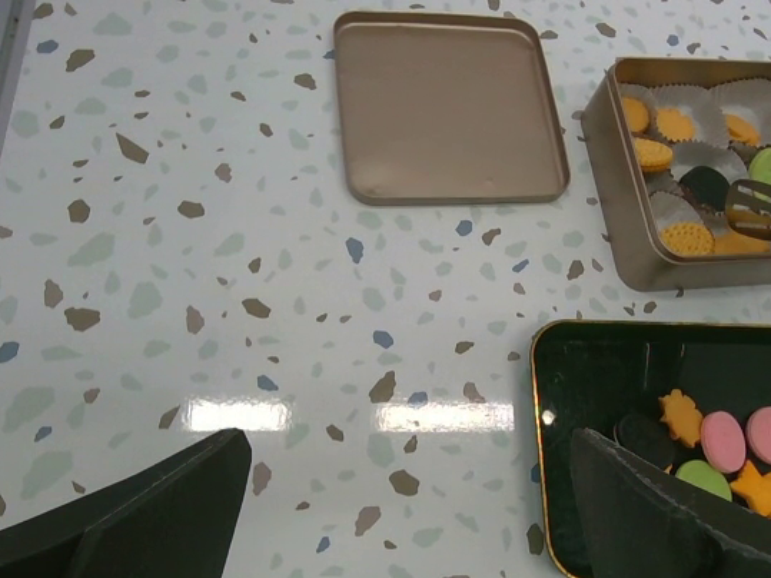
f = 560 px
Straight-line range from the fingertips to the gold tin near (744, 268): 39cm.
